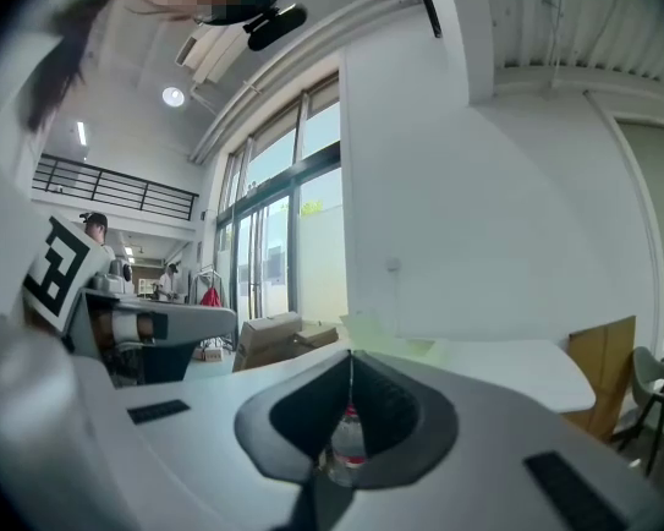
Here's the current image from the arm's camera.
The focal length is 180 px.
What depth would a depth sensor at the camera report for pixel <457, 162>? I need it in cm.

I'd say 95.4 cm.

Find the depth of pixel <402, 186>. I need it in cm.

I'd estimate 119.3 cm.

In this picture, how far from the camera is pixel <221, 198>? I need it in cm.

That's 409.3 cm.

